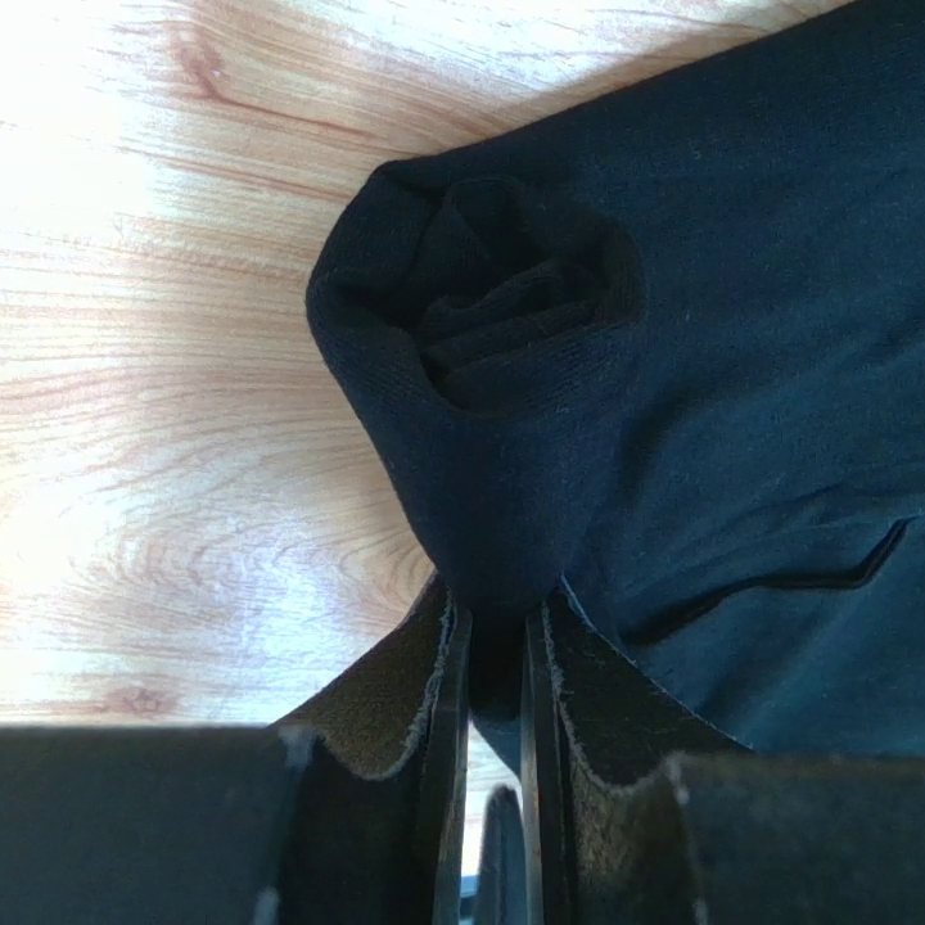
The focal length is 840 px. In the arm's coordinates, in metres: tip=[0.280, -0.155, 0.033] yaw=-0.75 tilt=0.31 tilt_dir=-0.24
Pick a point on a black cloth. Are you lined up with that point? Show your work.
Black cloth: pixel (815, 342)
Spot straight below the gripper: (467, 486)
Error right in the picture ≈ 0.069 m
Error up in the picture ≈ 0.024 m
Picture right, in the arm's axes = (cos(yaw), sin(yaw)) = (cos(-0.75), sin(-0.75)) = (0.732, -0.682)
Picture up, in the arm's axes = (-sin(yaw), cos(yaw)) = (0.682, 0.732)
Move = error right * picture right + error up * picture up = 0.069 * (0.732, -0.682) + 0.024 * (0.682, 0.732) = (0.067, -0.029) m
Goal = tip + move = (0.280, -0.155) + (0.067, -0.029) = (0.347, -0.184) m
Length of the move = sqrt(0.067^2 + (-0.029)^2) = 0.073 m
Lined up (within 0.02 m)? 0.073 >= 0.02, so no
